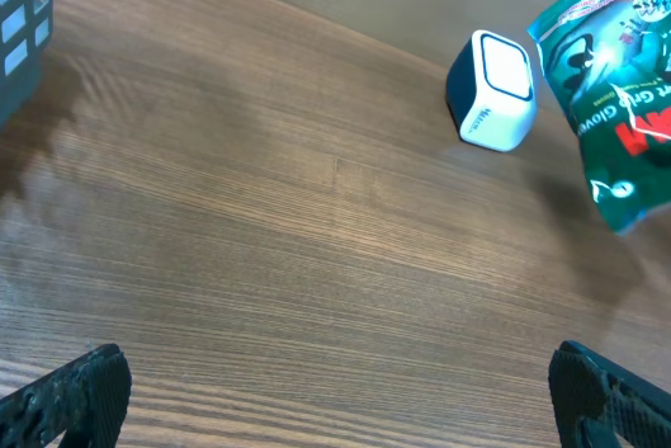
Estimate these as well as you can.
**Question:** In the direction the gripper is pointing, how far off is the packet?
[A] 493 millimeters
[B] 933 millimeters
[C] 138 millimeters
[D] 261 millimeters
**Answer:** D

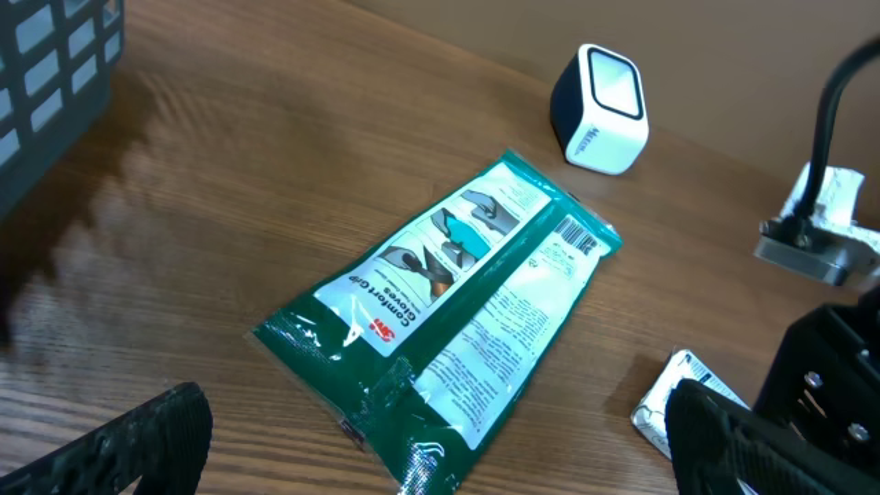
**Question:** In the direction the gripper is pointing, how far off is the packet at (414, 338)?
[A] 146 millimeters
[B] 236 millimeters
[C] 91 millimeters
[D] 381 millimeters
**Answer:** A

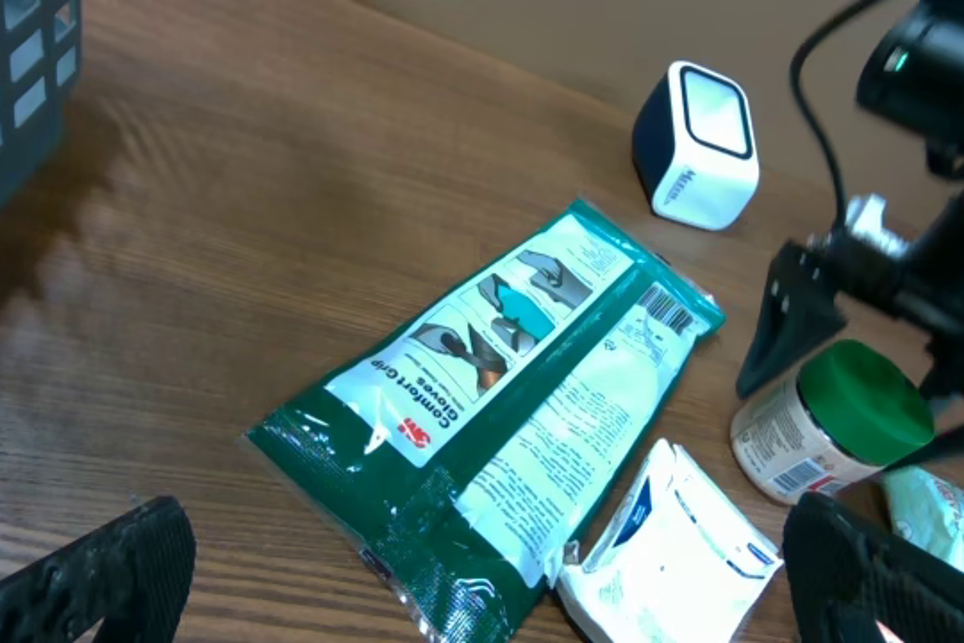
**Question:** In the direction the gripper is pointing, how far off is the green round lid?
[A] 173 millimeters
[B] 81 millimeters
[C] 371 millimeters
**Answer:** A

